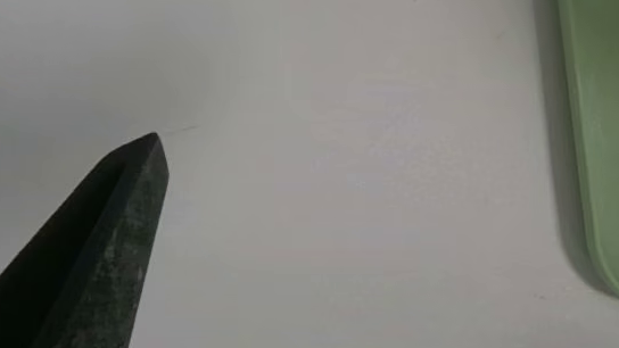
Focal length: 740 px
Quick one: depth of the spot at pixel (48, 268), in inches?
3.6 inches
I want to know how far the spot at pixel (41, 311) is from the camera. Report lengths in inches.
3.4 inches
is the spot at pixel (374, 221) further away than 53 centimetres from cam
No
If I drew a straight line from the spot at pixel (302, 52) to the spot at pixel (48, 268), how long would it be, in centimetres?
19.3 centimetres
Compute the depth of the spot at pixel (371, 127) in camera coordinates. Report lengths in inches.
10.9 inches
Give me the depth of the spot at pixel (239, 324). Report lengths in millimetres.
269 millimetres
